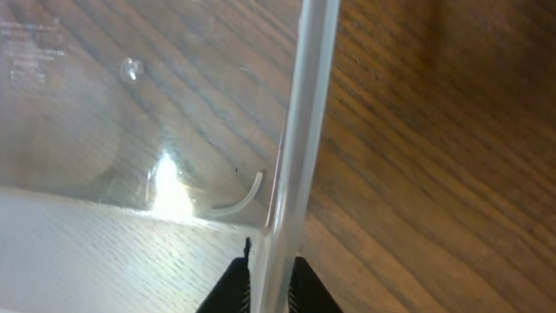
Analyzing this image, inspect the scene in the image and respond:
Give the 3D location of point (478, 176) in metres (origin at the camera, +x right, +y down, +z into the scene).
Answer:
(0.100, 0.010, 0.166)

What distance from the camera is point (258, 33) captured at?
16.8 cm

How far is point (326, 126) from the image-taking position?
0.171 m

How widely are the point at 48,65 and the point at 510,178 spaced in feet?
0.831

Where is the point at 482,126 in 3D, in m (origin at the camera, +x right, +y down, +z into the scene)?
(0.099, -0.015, 0.163)

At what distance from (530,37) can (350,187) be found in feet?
0.352

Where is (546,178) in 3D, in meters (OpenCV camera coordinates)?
(0.130, 0.011, 0.163)

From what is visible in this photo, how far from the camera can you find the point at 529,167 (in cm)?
16.3

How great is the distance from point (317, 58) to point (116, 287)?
18.0cm

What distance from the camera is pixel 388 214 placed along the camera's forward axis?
0.174m

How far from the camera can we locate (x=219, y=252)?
0.624 ft

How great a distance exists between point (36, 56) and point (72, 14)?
0.109 feet

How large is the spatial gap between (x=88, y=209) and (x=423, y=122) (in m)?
0.193

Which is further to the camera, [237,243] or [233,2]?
[237,243]

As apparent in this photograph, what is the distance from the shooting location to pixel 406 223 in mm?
174

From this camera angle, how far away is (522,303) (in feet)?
0.567

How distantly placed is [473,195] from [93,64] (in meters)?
0.213

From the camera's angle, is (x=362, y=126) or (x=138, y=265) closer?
(x=362, y=126)

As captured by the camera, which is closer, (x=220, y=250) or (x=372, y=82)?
(x=372, y=82)

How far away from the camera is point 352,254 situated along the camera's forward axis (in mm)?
180

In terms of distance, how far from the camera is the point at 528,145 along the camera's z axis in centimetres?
16.2
